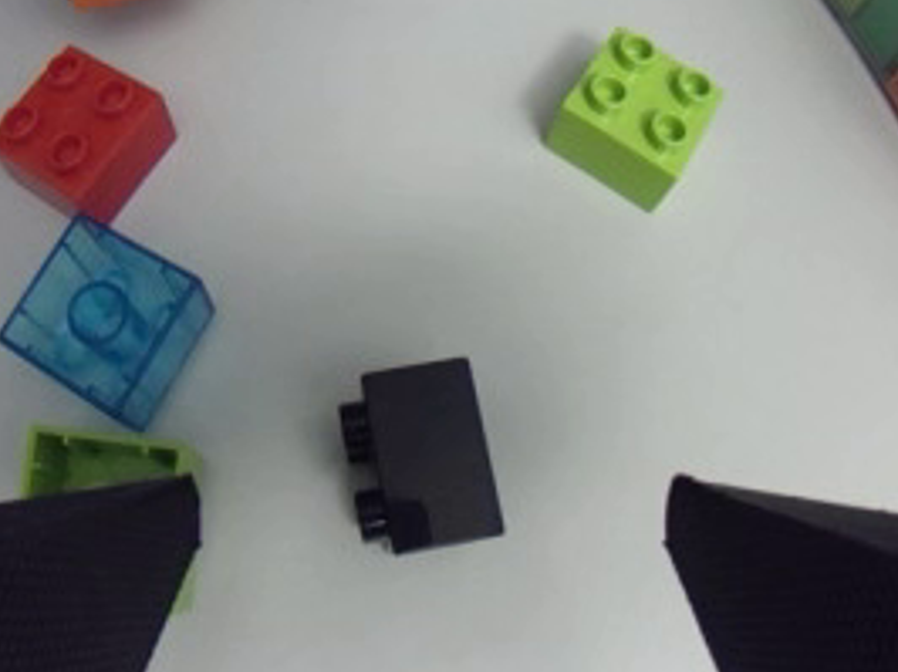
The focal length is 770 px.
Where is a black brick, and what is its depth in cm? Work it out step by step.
Position in the image: (423, 454)
Edge pixels: (403, 365), (433, 549)
Apparent size = √((433 - 403)² + (549 - 365)²) = 186 px
Physical size ≈ 3.1 cm
Depth = focal length × physical size / apparent size = 770 × 3.1 / 186 = 12.8 cm
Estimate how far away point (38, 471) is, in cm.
12.8
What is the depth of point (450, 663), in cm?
14.3
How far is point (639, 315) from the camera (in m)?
0.173
